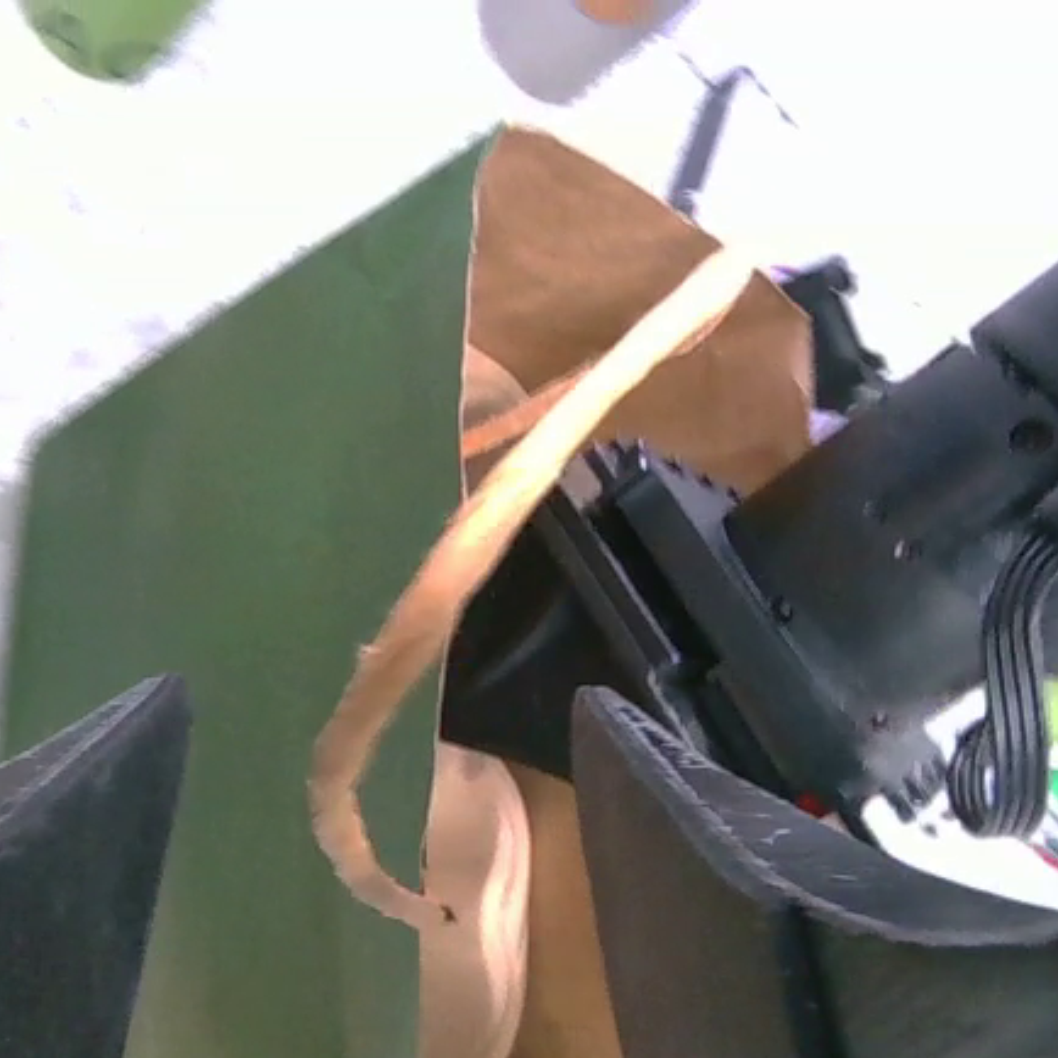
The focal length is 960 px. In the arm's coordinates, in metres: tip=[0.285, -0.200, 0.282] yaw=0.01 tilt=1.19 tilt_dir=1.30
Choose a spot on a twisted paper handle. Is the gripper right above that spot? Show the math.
Twisted paper handle: at (469, 539)
Spot straight below the gripper: (5, 761)
Gap right in the picture: about -0.003 m
Gap up in the picture: about 0.020 m
Picture right, in the arm's axes = (cos(yaw), sin(yaw)) = (cos(0.01), sin(0.01)) = (1.000, 0.010)
Picture up, in the arm's axes = (-sin(yaw), cos(yaw)) = (-0.010, 1.000)
Move = gap right * picture right + gap up * picture up = -0.003 * (1.000, 0.010) + 0.020 * (-0.010, 1.000) = (-0.003, 0.020) m
Goal = tip + move = (0.285, -0.200) + (-0.003, 0.020) = (0.282, -0.180) m
Length of the move = sqrt((-0.003)^2 + 0.020^2) = 0.02022 m
Lined up (within 0.02 m)? 0.02022 >= 0.02, so no
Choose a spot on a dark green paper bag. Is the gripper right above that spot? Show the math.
Dark green paper bag: at (252, 613)
Spot straight below the gripper: (5, 761)
Gap right in the picture: about 0.004 m
Gap up in the picture: about 0.024 m
Picture right, in the arm's axes = (cos(yaw), sin(yaw)) = (cos(0.01), sin(0.01)) = (1.000, 0.010)
Picture up, in the arm's axes = (-sin(yaw), cos(yaw)) = (-0.010, 1.000)
Move = gap right * picture right + gap up * picture up = 0.004 * (1.000, 0.010) + 0.024 * (-0.010, 1.000) = (0.004, 0.024) m
Goal = tip + move = (0.285, -0.200) + (0.004, 0.024) = (0.289, -0.176) m
Length of the move = sqrt(0.004^2 + 0.024^2) = 0.024 m
Lined up (within 0.02 m)? 0.024 >= 0.02, so no
